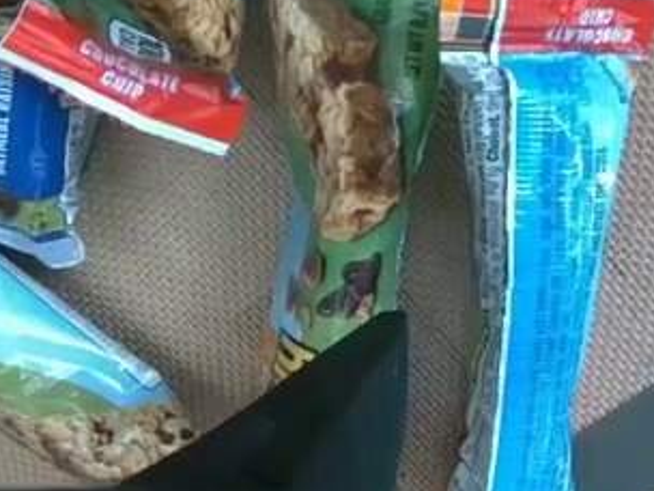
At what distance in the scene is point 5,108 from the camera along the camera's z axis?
0.463ft

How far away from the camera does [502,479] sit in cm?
12.7

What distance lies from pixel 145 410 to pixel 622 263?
110 mm

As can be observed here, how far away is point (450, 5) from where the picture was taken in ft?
0.355

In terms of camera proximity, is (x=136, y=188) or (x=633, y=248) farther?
(x=136, y=188)

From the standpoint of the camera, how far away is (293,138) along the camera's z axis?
132mm

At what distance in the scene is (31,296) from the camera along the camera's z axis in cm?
16.7

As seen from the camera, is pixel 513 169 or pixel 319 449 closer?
pixel 319 449

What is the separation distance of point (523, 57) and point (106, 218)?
4.06 inches

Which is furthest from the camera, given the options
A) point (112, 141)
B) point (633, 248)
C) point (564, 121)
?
point (112, 141)

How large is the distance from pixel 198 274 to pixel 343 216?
51 mm

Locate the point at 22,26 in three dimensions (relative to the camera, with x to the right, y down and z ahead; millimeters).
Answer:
(-53, -39, 135)

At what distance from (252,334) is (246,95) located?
0.054m

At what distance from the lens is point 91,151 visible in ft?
0.545

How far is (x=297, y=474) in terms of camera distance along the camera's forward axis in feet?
0.205

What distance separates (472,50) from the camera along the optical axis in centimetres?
11.1

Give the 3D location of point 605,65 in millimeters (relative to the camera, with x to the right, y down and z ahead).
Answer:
(49, -32, 115)

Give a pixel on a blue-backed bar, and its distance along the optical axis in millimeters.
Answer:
[534,261], 114 millimeters
